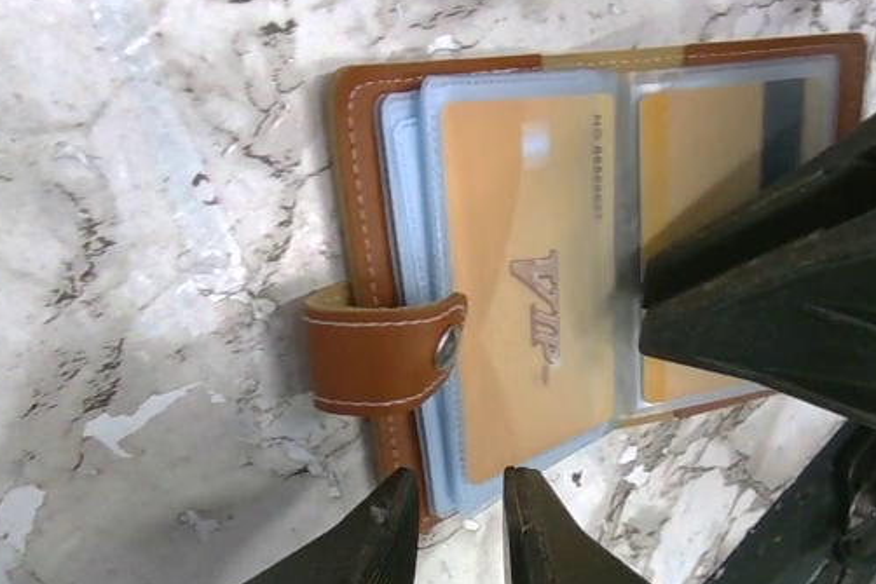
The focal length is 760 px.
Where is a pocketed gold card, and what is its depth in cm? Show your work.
Pixel: (529, 145)
Edge pixels: (526, 98), (546, 453)
Size in the image = √((546 - 526)² + (453 - 98)²) = 356 px
Physical size ≈ 8.5 cm
Depth = focal length · physical size / size in the image = 760 · 8.5 / 356 = 18.1 cm
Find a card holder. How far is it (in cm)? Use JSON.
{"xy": [421, 349], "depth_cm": 14.8}
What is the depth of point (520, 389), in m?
0.18
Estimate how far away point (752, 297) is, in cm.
16.8
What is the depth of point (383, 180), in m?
0.15
